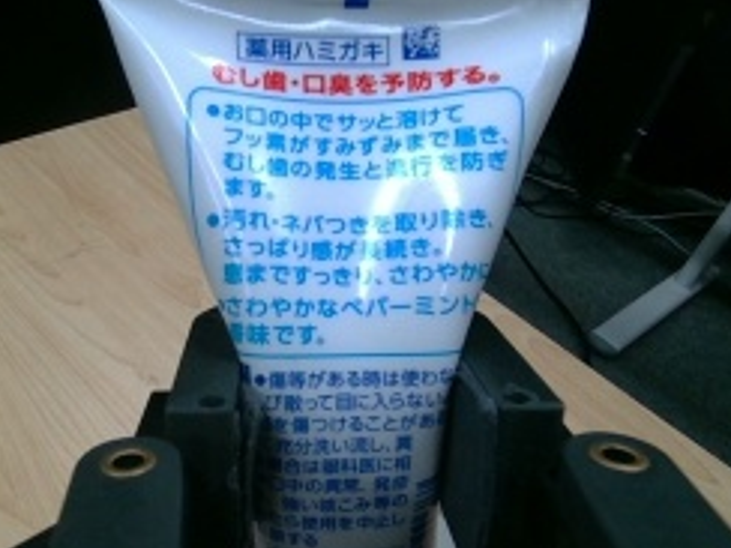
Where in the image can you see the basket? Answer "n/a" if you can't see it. n/a
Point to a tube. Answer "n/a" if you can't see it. (x=355, y=247)
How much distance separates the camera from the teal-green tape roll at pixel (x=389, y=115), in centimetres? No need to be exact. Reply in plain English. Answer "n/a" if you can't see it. n/a
